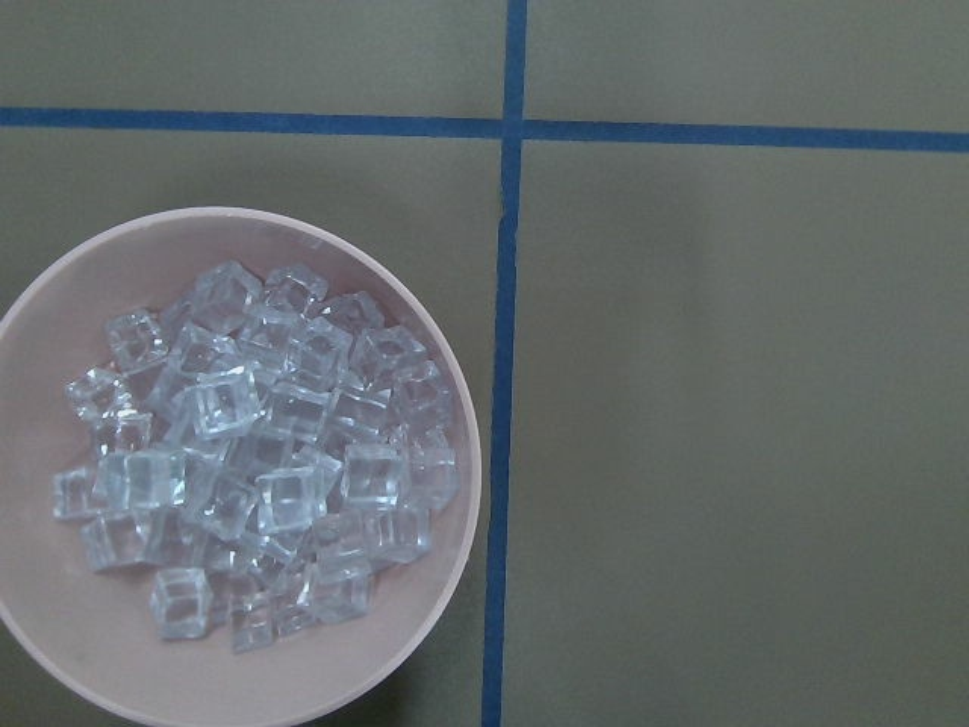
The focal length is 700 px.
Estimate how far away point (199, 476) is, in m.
0.305
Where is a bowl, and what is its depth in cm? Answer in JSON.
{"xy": [82, 621], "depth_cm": 29.1}
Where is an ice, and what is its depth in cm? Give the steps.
Location: (183, 594)
Opposite edges: (180, 568), (180, 638)
Apparent span = 638 - 568 = 70 px
Actual span ~ 3.0 cm
Depth = focal length * actual span / apparent span = 700 * 3.0 / 70 = 30.0 cm
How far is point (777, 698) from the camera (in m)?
0.357
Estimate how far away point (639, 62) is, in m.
0.356
